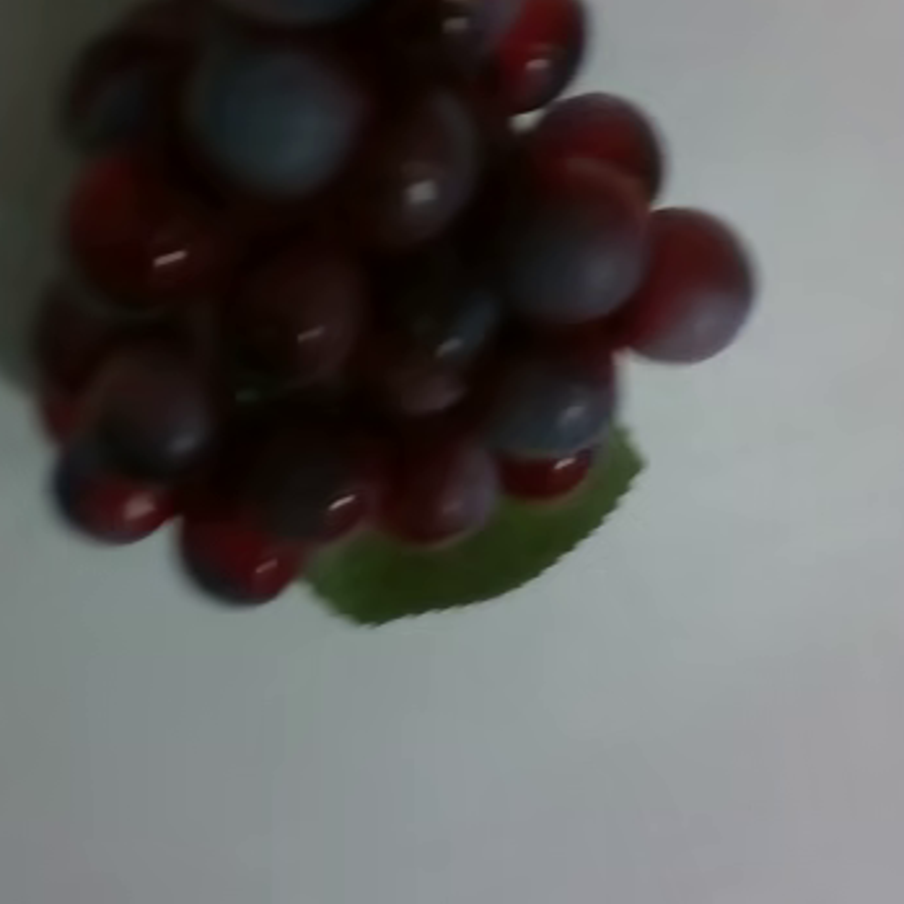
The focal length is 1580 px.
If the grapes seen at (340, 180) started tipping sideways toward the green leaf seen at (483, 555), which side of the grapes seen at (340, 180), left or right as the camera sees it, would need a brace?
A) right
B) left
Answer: A) right
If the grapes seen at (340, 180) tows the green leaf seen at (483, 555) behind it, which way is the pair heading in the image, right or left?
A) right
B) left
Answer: B) left
